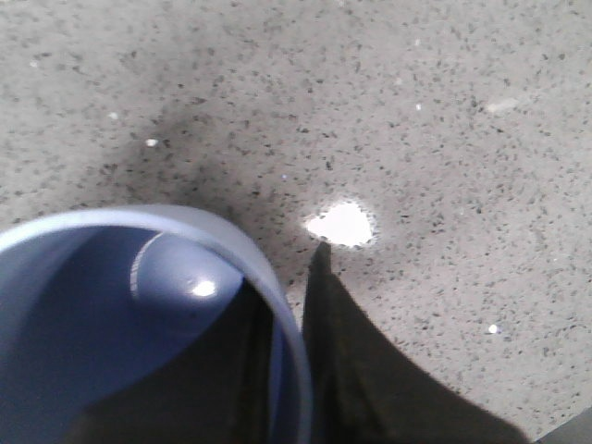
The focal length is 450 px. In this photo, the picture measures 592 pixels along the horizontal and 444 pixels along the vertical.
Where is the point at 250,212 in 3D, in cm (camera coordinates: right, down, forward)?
(-1.9, 0.5, 18.9)

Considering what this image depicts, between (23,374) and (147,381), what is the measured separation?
0.068 m

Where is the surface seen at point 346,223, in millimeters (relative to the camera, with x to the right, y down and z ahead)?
(21, 9, 192)

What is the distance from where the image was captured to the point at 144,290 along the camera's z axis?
0.618 ft

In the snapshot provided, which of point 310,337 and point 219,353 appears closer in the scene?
point 219,353

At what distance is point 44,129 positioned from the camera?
180mm

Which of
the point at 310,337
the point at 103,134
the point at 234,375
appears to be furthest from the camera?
the point at 103,134

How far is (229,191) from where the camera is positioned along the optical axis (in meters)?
0.188

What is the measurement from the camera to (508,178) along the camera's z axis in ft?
0.648

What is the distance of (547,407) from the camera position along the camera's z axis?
20.6 centimetres

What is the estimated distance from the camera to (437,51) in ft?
0.631

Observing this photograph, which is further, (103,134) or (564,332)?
(564,332)

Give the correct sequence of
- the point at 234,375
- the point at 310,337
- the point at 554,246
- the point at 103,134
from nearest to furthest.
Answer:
1. the point at 234,375
2. the point at 310,337
3. the point at 103,134
4. the point at 554,246

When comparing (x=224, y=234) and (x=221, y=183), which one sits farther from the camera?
(x=221, y=183)

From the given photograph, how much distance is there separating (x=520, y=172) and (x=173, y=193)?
14.8 centimetres

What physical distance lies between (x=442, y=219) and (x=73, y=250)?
0.142 meters

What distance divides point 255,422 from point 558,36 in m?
0.204

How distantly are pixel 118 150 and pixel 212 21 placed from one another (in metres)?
0.064

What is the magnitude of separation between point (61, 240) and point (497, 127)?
171 millimetres

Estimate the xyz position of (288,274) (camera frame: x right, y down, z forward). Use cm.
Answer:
(-0.4, 3.1, 19.2)

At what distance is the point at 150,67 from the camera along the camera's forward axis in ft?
0.598

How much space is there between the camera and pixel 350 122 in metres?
0.190

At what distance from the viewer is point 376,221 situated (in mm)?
193
